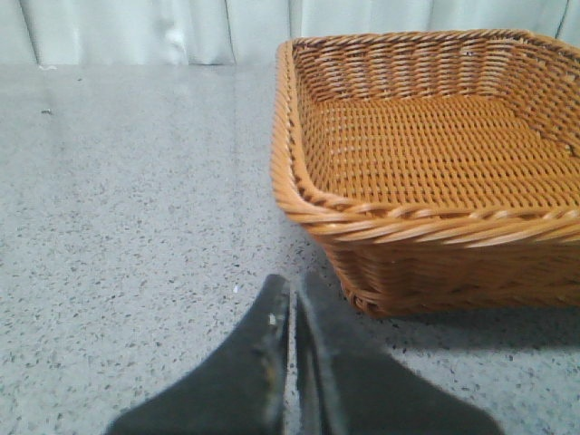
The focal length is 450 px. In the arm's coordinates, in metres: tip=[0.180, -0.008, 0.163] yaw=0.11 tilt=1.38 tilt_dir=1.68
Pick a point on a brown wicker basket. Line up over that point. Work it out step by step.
Brown wicker basket: at (426, 227)
Spot straight below the gripper: below the picture
Gap right in the picture ~ 0.045 m
Gap up in the picture ~ 0.037 m
Picture right, in the arm's axes = (cos(yaw), sin(yaw)) = (cos(0.11), sin(0.11)) = (0.994, 0.110)
Picture up, in the arm's axes = (-sin(yaw), cos(yaw)) = (-0.110, 0.994)
Move = gap right * picture right + gap up * picture up = 0.045 * (0.994, 0.110) + 0.037 * (-0.110, 0.994) = (0.041, 0.042) m
Target = tip + move = (0.180, -0.008) + (0.041, 0.042) = (0.221, 0.034) m
Length of the move = sqrt(0.041**2 + 0.042**2) = 0.059 m
Lined up before moving (within 0.02 m)? 0.059 >= 0.02, so no
